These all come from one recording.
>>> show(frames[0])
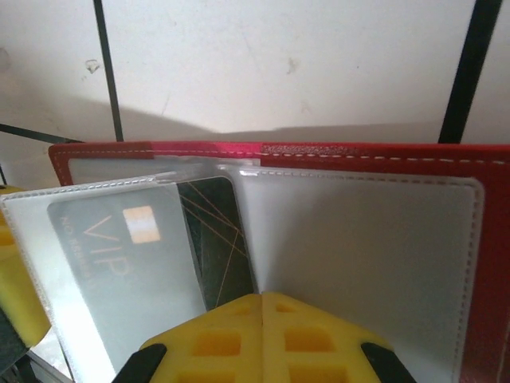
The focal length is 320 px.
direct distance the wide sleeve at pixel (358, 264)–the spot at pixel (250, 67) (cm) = 5.7
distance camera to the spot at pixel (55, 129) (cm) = 12.8
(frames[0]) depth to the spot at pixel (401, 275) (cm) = 7.5
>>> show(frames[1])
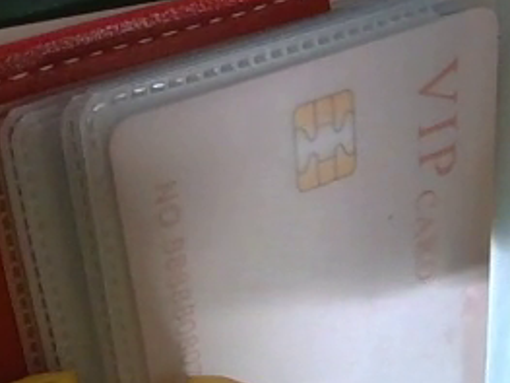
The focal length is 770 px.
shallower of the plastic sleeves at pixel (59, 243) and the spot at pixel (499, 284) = plastic sleeves at pixel (59, 243)
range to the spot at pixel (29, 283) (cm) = 8.4
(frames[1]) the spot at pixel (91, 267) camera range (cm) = 8.5
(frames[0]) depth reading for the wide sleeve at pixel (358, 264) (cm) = 8.0
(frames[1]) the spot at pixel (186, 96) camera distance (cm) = 8.1
